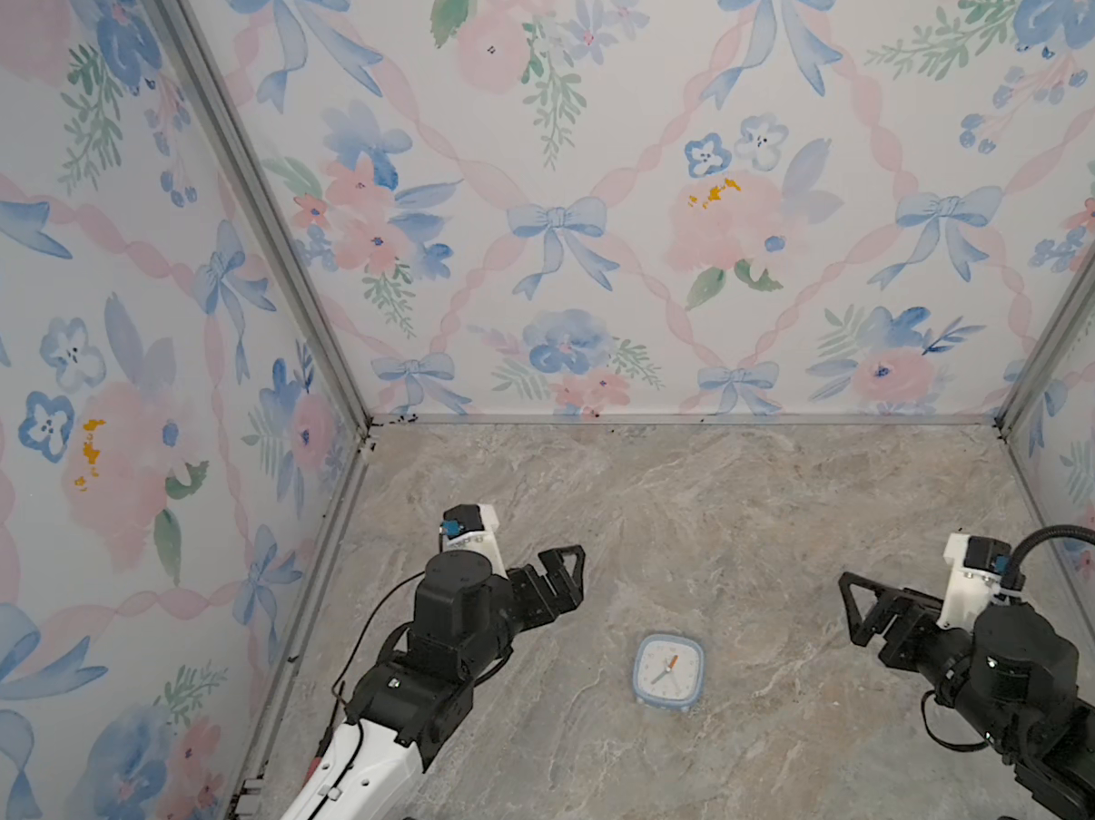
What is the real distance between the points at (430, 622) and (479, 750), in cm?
36.5
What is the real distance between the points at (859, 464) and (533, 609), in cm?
70.9
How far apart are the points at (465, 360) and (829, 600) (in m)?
0.723
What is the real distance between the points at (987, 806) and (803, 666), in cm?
27.1
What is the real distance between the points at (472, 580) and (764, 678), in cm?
50.4
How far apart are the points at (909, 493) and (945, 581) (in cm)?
17.3
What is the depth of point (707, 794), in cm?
83.6
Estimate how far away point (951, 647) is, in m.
0.611
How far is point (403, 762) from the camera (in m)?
0.514
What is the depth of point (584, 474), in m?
1.160
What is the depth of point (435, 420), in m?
1.249
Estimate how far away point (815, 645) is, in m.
0.959
